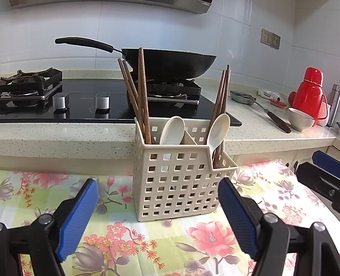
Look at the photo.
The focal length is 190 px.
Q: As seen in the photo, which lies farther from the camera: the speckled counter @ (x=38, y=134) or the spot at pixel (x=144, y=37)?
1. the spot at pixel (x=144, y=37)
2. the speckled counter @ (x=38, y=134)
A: 1.
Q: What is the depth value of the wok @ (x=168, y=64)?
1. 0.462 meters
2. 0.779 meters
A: 1.
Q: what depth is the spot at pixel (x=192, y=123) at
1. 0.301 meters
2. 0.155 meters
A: 1.
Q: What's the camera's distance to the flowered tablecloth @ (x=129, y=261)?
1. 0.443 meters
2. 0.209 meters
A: 2.
